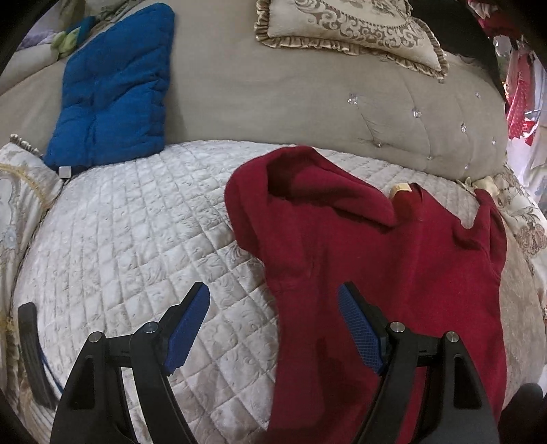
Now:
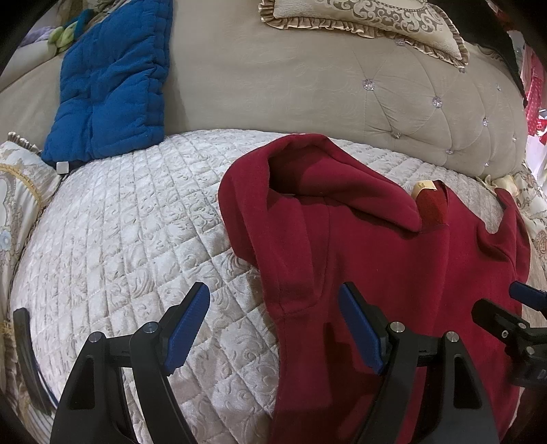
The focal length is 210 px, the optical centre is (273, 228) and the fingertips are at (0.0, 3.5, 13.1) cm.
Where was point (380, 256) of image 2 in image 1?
[359, 247]
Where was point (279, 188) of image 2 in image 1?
[274, 192]
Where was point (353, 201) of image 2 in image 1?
[336, 202]
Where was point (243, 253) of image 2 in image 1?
[245, 245]
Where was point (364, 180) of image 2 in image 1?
[346, 185]
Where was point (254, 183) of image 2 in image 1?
[256, 187]
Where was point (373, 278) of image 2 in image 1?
[353, 265]
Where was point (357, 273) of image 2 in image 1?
[341, 263]
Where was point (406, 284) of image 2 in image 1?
[381, 270]
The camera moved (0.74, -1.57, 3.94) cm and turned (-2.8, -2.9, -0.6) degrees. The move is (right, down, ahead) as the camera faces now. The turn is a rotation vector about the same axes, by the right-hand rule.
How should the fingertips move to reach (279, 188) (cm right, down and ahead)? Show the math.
In image 1: (274, 192)
Lens distortion: small
With the camera's turn undone = (274, 192) rotated by (2.8, 2.9, 0.6) degrees = (285, 181)
Parallax in y = 181 - 188 = -7 px, too small to triangulate
Depth ~ 23.0 cm
Right of the camera = (x - centre x) * depth / focal length = (279 - 273) * 23.0 / 210 = 0.7 cm
Down from the camera = (y - centre y) * depth / focal length = (188 - 228) * 23.0 / 210 = -4.4 cm
From the fingertips = (right, down, depth) - fingertips = (0.7, -4.4, 23.0) - (0.0, 3.5, 13.1) = (0.7, -7.9, 9.9) cm
Would the fingertips close on that exact spot? no
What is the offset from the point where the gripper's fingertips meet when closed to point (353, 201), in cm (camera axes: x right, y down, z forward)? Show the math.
In image 1: (336, 202)
Lens distortion: small
With the camera's turn undone = (336, 202) rotated by (2.8, 2.9, 0.6) degrees = (349, 192)
Parallax in y = 192 - 201 = -9 px, too small to triangulate
Depth ~ 21.7 cm
Right of the camera ~ 8.8 cm
Down from the camera ~ -3.0 cm
From the fingertips = (right, down, depth) - fingertips = (8.8, -3.0, 21.7) - (0.0, 3.5, 13.1) = (8.8, -6.5, 8.6) cm
Would the fingertips close on that exact spot? no
